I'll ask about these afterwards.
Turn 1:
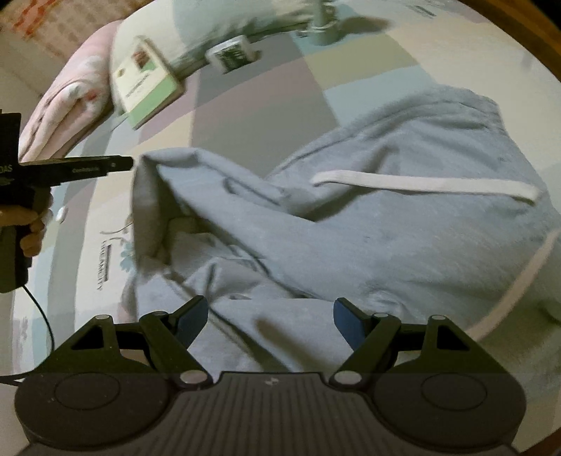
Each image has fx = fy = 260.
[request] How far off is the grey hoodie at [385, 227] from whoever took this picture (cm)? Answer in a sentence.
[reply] The camera is separated from the grey hoodie at [385, 227] by 24.9 centimeters.
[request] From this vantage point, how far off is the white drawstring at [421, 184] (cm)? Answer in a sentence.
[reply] Looking through the camera, the white drawstring at [421, 184] is about 24.5 centimeters away.
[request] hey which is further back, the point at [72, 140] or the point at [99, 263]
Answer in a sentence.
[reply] For the point at [72, 140] versus the point at [99, 263], the deeper object is the point at [72, 140].
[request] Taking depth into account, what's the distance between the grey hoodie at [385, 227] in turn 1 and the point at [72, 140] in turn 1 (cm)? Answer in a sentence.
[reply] The segment joining the grey hoodie at [385, 227] in turn 1 and the point at [72, 140] in turn 1 has a length of 119.9 centimeters.
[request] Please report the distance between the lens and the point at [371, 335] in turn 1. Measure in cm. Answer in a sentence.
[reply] The point at [371, 335] in turn 1 has a depth from the camera of 7.7 centimeters.
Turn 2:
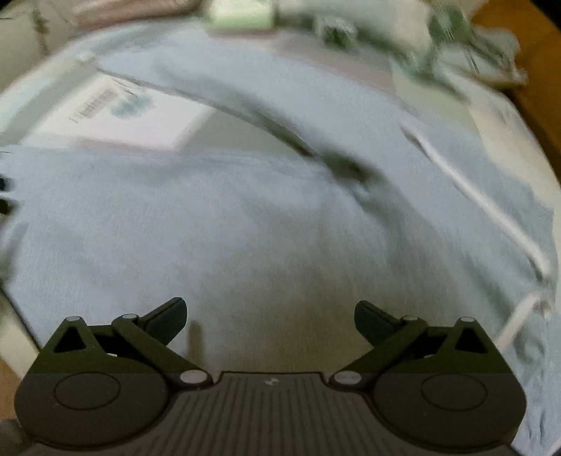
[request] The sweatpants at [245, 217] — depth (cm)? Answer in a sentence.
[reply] The camera is separated from the sweatpants at [245, 217] by 19.4 centimeters.
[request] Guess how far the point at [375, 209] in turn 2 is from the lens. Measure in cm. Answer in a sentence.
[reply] The estimated depth of the point at [375, 209] in turn 2 from the camera is 20.3 centimeters.
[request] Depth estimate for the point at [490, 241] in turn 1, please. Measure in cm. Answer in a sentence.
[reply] The point at [490, 241] in turn 1 appears at a camera distance of 19.5 centimeters.
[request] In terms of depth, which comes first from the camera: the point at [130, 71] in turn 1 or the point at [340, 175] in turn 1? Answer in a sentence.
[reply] Out of the point at [130, 71] in turn 1 and the point at [340, 175] in turn 1, closest to the camera is the point at [340, 175] in turn 1.
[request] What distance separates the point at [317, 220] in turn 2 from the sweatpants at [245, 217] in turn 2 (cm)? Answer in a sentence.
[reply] The sweatpants at [245, 217] in turn 2 lies at a distance from the point at [317, 220] in turn 2 of about 5.4 centimeters.
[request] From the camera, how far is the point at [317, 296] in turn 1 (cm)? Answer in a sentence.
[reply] The point at [317, 296] in turn 1 appears at a camera distance of 23.4 centimeters.
